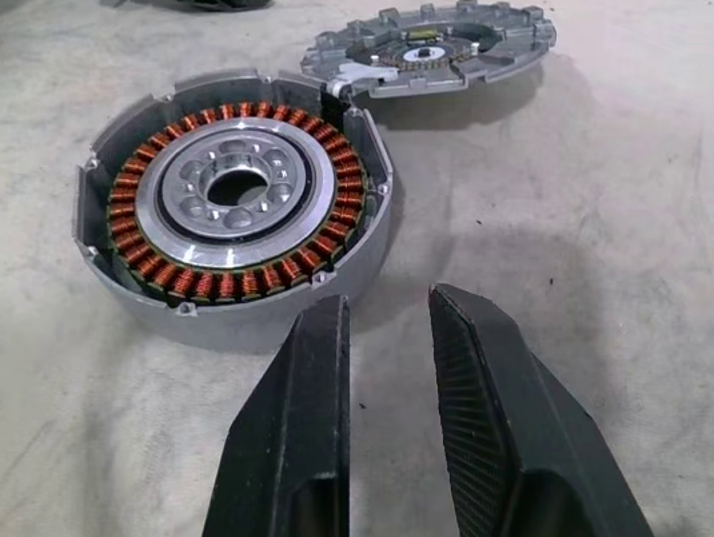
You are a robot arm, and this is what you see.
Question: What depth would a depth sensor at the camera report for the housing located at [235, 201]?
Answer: 16 cm.

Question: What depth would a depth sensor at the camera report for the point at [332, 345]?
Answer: 8 cm.

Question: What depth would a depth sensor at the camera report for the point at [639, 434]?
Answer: 14 cm.

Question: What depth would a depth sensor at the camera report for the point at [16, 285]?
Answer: 16 cm.

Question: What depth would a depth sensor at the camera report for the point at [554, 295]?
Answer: 16 cm.

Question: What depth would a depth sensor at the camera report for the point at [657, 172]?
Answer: 18 cm.

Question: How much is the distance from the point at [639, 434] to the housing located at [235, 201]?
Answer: 13 cm.

